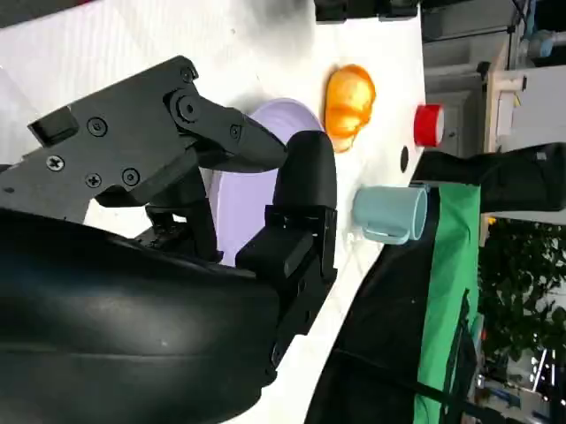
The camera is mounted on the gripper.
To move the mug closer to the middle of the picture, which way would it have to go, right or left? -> Left
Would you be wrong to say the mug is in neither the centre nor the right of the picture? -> Yes
